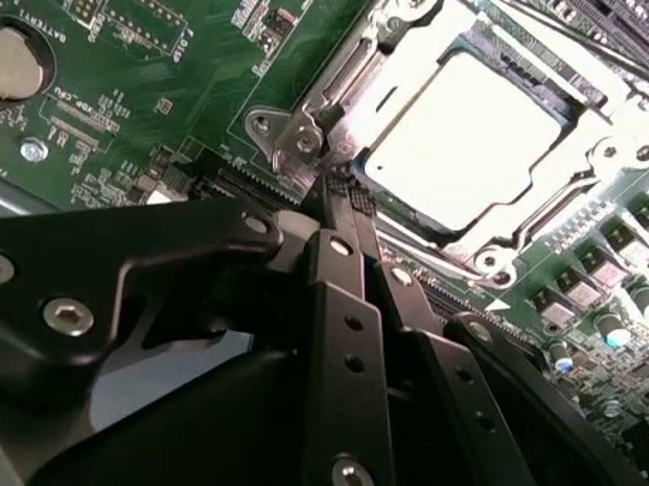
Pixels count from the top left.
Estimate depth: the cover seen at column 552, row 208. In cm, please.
Roughly 16.8 cm.

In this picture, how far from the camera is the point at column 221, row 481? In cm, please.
About 6.6 cm from the camera.

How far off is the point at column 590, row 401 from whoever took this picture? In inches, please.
8.9 in or so.

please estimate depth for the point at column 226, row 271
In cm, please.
It's roughly 10.7 cm from the lens.

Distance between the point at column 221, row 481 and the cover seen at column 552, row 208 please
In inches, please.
Estimated: 5.3 in.

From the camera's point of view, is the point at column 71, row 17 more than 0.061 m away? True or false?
true

